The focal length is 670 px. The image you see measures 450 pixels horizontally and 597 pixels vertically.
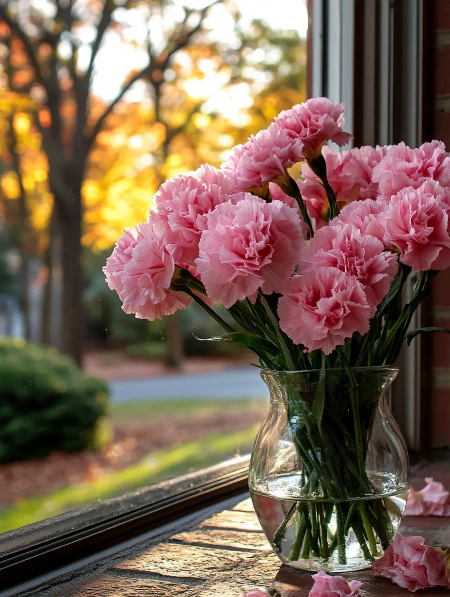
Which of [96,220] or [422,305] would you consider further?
[96,220]

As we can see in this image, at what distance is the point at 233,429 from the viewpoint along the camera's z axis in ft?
20.7

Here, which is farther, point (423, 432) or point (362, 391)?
point (423, 432)

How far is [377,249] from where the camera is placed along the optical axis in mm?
617

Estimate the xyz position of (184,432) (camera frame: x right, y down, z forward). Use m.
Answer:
(-0.36, 1.19, 5.94)

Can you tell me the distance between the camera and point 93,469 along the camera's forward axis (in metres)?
4.18

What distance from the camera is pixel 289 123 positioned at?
28.3 inches

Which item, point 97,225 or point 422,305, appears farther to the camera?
point 97,225

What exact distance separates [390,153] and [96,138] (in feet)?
15.0

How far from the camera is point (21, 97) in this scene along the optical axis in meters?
4.22

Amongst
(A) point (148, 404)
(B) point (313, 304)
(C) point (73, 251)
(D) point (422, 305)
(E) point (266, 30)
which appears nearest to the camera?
(B) point (313, 304)

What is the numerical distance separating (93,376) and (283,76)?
2.82 metres

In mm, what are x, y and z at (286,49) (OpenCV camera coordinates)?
(487, -1976, 5309)

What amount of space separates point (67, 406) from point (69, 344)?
2.57 feet

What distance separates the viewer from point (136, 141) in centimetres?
541

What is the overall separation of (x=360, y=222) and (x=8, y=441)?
131 inches

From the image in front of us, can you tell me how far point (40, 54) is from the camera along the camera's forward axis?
4500mm

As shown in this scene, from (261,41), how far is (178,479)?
16.0 feet

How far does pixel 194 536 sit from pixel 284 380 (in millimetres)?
320

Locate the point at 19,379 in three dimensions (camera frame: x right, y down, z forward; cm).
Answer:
(-110, 44, 358)

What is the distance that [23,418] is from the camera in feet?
11.6

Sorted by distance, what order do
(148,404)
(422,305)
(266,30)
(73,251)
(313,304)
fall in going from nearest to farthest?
(313,304) → (422,305) → (73,251) → (266,30) → (148,404)

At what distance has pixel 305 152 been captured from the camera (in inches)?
28.8
